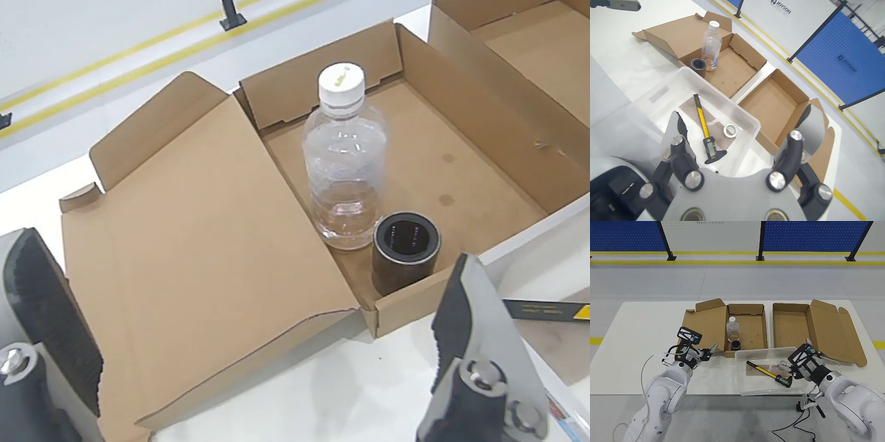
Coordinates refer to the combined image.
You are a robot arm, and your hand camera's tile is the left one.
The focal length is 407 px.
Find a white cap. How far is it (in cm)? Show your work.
Location: (342, 87)
Edge pixels: (341, 64), (341, 117)
Size in the image = 117 - 64 = 53 px
Actual size ≈ 3.5 cm
Distance from the camera = focal length · actual size / size in the image = 407 · 3.5 / 53 = 26.9 cm
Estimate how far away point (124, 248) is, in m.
0.450
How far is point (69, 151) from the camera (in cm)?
196.9
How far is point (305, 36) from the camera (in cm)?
203.6
